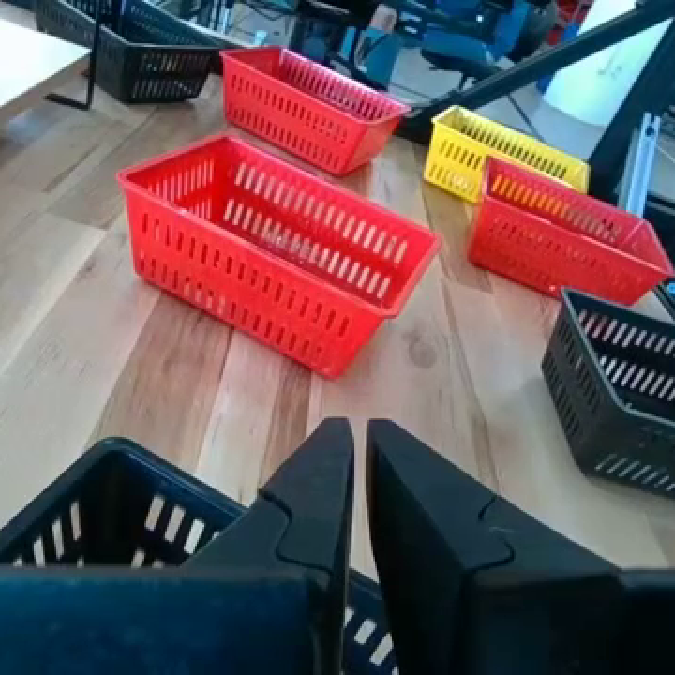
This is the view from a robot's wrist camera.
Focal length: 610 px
Sideways, where's the red basket near (244,246) compared to the fingertips (m)? Use a full sentence.
Answer: The sideways correction needed to align the end effector with the red basket near (244,246) is 0.044 m left.
i need the depth for the black basket near (653,372)
Use m. Use a full sentence.
Answer: The photo places the black basket near (653,372) at a depth of 0.389 m.
For this image, determine the depth of the red basket near (244,246). Use m. Use a full sentence.
Answer: Relative to the camera, the red basket near (244,246) sits at a depth of 0.288 m.
how much left or right till im lined up with the black basket near (653,372)
Use m. Use a full sentence.
Answer: The TCP must translate sideways to align with the black basket near (653,372), by 0.207 m right.
